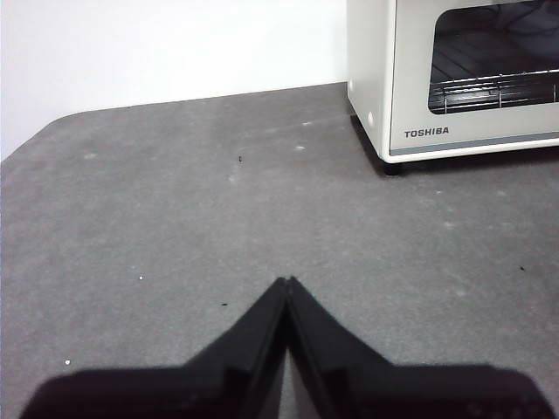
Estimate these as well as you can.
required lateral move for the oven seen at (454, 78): Right.
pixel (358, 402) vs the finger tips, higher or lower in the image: Lower.
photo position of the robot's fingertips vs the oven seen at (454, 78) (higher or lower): Lower.
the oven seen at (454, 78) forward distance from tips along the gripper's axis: 26 centimetres.
